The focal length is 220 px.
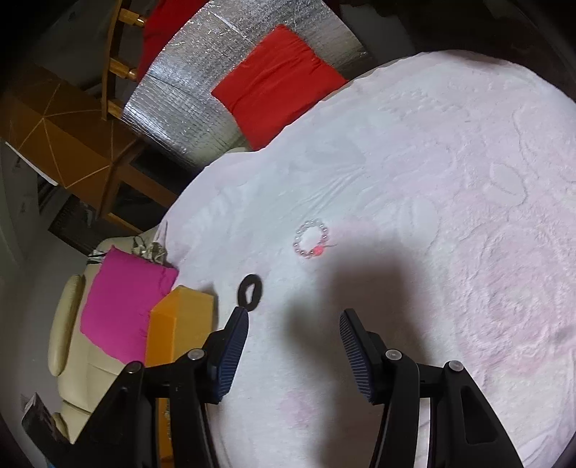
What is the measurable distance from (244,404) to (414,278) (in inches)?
8.83

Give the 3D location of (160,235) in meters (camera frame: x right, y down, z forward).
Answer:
(-0.482, -0.067, 0.713)

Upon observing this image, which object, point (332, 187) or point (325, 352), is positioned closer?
point (325, 352)

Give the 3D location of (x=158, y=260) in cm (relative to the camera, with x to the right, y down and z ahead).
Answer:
(-46.6, 2.2, 67.7)

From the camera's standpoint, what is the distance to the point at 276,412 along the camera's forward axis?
0.179 meters

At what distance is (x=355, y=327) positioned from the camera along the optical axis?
95 mm

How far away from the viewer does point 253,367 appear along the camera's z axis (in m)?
0.226

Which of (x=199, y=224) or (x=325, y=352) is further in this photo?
(x=199, y=224)

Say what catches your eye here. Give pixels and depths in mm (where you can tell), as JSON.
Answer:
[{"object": "black hair tie", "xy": [250, 287]}, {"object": "pale pink quilted bedspread", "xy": [414, 173], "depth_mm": 190}, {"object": "clear-bead bracelet", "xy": [311, 240]}]

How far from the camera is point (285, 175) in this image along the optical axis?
37.7cm

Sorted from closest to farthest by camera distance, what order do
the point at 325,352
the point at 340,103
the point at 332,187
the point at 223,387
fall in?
the point at 223,387
the point at 325,352
the point at 332,187
the point at 340,103

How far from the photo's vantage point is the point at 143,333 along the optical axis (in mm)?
536

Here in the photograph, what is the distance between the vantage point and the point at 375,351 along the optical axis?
7.8cm

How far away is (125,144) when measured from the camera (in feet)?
2.465

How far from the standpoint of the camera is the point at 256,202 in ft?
1.343

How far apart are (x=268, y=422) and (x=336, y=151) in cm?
36.3

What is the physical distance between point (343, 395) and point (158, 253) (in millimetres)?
742

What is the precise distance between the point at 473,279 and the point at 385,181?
0.137 m
